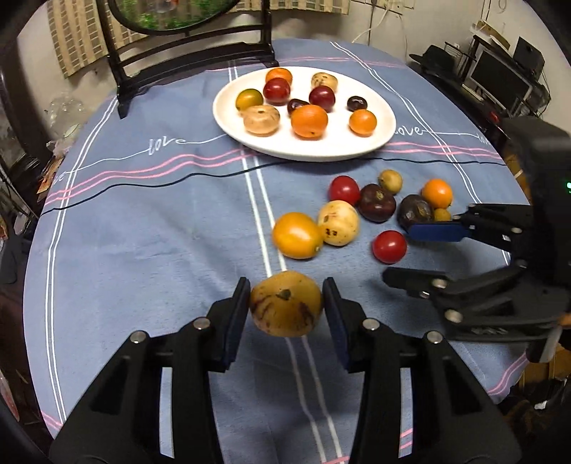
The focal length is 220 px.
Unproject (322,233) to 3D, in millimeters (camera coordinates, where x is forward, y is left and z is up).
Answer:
(182, -31, -6)

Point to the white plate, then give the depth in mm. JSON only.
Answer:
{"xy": [314, 152], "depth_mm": 206}

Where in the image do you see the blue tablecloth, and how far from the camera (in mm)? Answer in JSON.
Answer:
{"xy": [153, 228], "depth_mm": 194}

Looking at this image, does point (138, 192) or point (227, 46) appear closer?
point (138, 192)

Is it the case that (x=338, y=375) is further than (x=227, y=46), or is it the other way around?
(x=227, y=46)

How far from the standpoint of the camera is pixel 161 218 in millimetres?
201

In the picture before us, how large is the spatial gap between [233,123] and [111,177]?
18.6cm

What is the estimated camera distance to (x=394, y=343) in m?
0.062

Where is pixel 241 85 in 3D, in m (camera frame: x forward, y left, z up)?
(0.297, 0.071, 0.228)

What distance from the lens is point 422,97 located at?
1.147ft

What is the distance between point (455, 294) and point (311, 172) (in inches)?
7.44

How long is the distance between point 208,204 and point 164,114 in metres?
0.227

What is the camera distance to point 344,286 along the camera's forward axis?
17.8 centimetres

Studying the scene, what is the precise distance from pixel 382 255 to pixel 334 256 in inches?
1.71

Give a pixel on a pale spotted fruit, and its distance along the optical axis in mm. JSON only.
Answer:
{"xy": [338, 222], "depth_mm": 175}

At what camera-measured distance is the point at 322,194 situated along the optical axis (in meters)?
0.227

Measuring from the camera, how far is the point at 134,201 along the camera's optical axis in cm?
20.9

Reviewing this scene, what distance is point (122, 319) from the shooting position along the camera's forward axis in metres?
0.151

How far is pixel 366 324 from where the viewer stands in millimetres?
75

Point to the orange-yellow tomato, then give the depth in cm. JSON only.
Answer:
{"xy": [297, 235], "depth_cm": 17.0}
